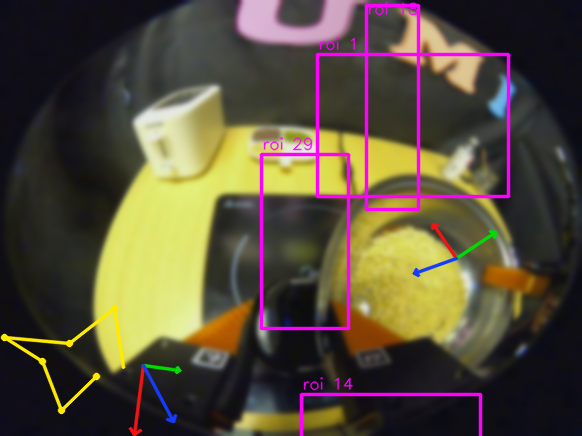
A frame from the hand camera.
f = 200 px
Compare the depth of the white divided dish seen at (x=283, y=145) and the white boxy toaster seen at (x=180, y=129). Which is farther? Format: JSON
{"answer": "white divided dish"}
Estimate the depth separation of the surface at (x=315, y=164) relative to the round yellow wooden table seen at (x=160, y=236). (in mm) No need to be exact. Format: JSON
{"answer_mm": 141}
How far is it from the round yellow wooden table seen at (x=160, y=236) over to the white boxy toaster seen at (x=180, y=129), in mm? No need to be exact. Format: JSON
{"answer_mm": 196}
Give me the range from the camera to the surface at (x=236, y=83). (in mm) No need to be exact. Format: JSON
{"answer_mm": 360}
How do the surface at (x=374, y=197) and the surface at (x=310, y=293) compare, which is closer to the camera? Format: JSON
{"answer": "surface at (x=310, y=293)"}
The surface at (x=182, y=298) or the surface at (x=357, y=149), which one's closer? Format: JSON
{"answer": "surface at (x=182, y=298)"}
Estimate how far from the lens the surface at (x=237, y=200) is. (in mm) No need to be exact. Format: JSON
{"answer_mm": 260}
